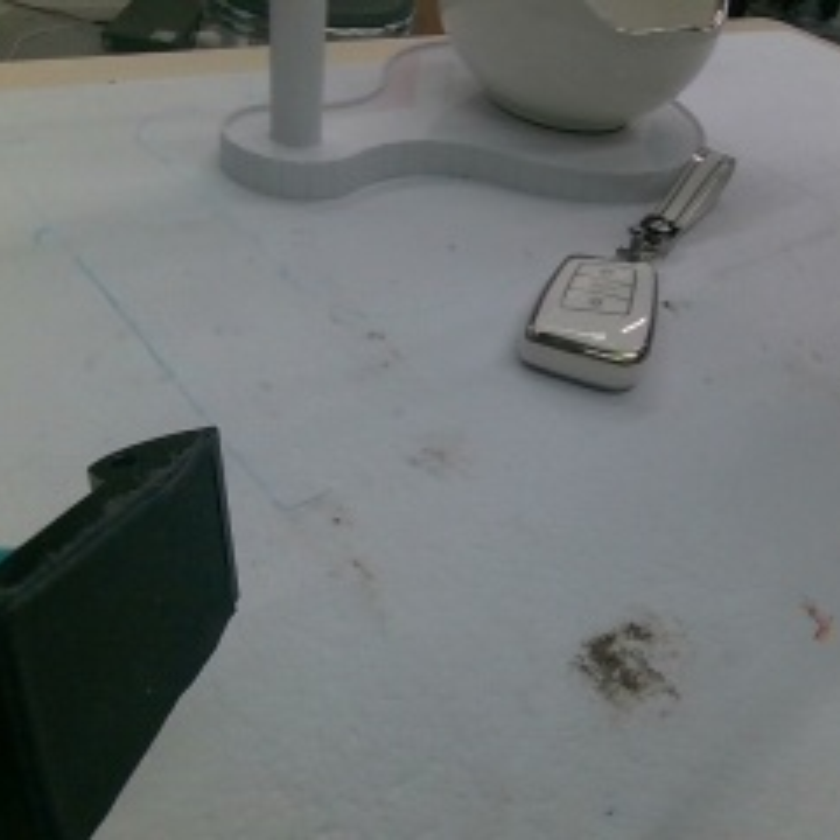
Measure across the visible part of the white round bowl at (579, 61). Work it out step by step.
Real size ≈ 10.6 cm
Edges: (467, 66), (701, 66)
Size in the image = 701 − 467 = 234 px
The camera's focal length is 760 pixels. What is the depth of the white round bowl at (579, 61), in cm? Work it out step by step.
Distance = focal length × real size ÷ size in the image = 760 × 10.6 ÷ 234 = 34.4 cm
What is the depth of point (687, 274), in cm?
31.0
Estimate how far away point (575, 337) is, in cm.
23.3
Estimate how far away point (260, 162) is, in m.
0.29
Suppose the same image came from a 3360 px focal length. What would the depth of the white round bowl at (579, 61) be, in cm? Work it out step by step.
Distance = focal length × real size ÷ size in the image = 3360 × 10.6 ÷ 234 = 152.2 cm
